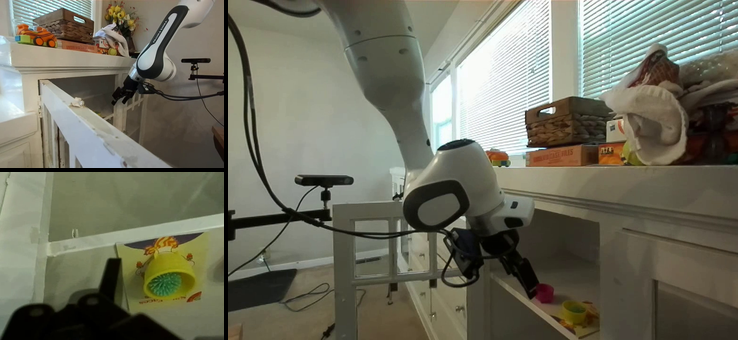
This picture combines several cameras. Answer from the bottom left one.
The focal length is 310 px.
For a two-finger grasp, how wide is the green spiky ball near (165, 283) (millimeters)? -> 37 mm.
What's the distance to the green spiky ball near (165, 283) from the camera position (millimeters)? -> 340 mm.
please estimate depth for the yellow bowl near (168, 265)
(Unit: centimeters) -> 32.9 cm.
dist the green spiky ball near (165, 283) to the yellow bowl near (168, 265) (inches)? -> 1.0 in.
